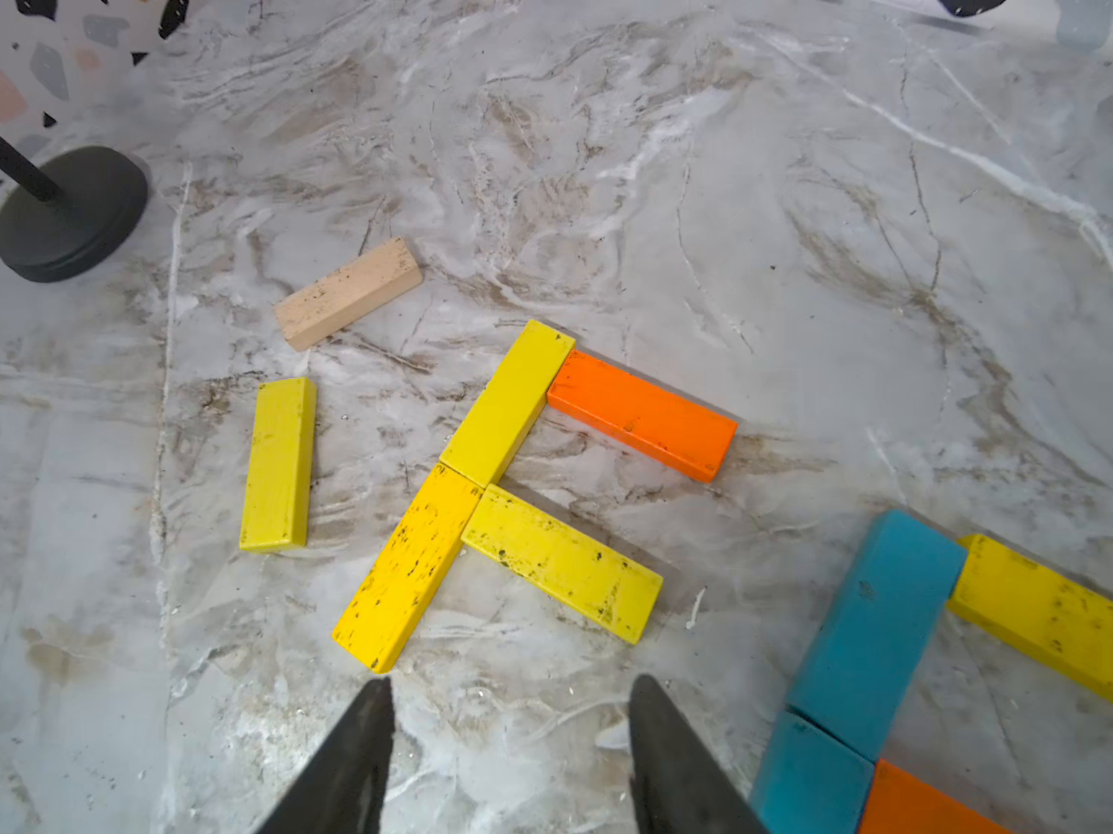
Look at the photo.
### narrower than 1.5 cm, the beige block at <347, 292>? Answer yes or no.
no

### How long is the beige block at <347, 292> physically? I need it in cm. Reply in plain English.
I'd say 9.0 cm.

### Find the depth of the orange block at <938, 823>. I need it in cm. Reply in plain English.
That's 16.9 cm.

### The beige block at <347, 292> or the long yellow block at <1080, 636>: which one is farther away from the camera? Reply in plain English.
The beige block is the farther one.

